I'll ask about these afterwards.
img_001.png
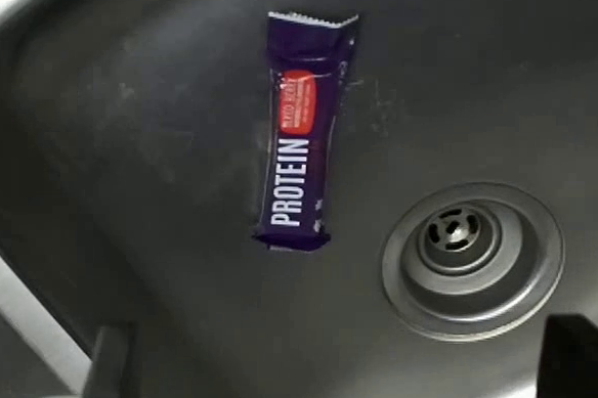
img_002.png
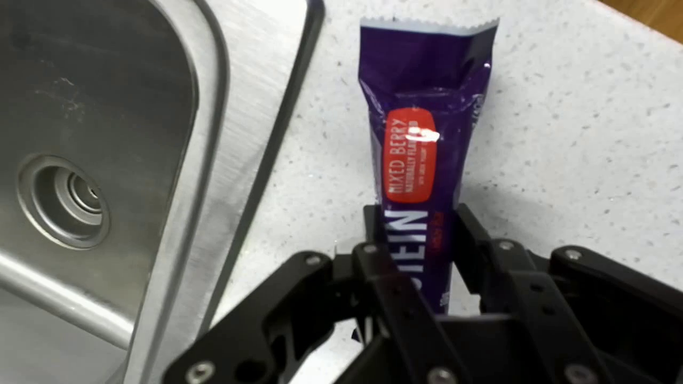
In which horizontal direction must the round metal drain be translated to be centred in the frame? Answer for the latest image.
Right
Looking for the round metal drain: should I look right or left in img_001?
Right
